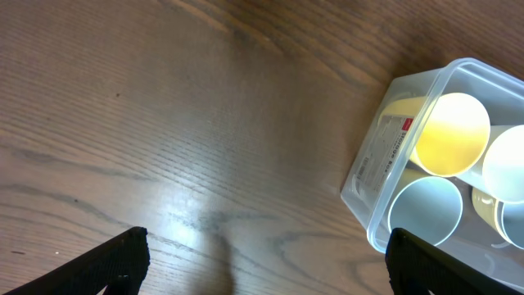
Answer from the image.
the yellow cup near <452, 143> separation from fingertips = 0.250 meters.
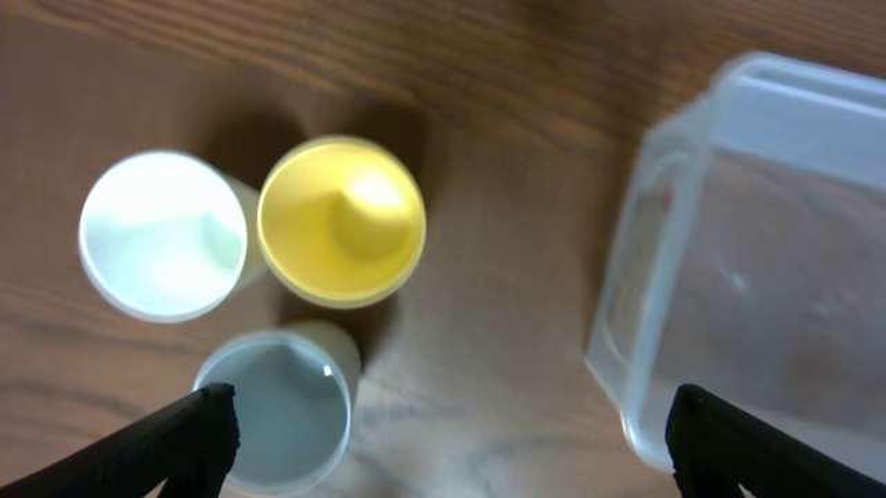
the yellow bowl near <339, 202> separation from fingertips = 0.212 meters.
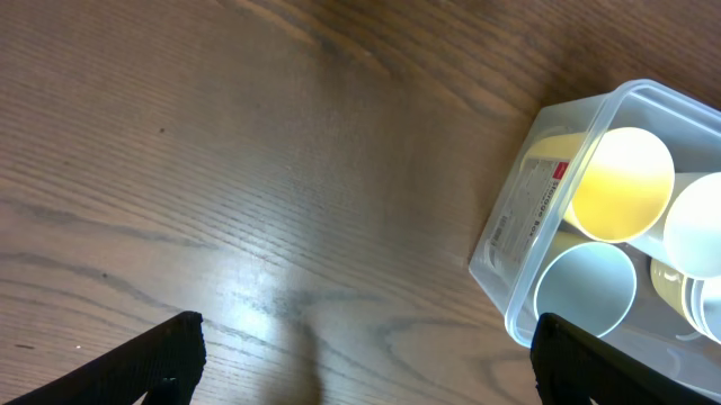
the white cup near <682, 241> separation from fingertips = 0.273 meters.
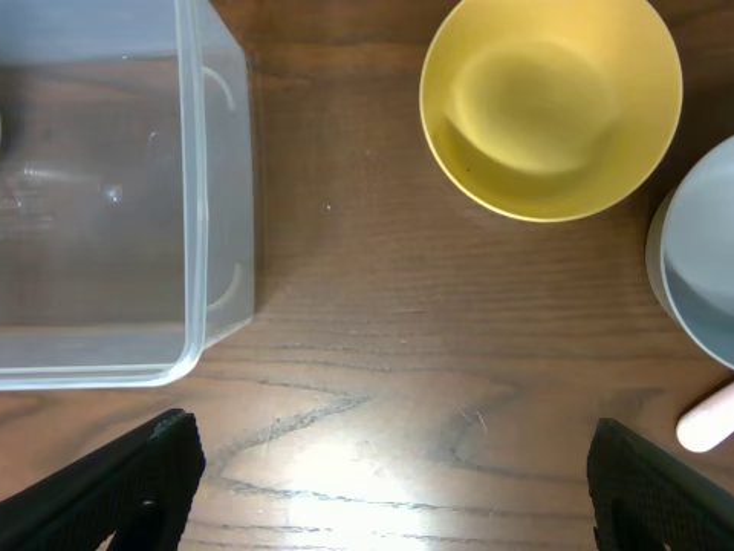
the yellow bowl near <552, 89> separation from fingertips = 0.238 meters.
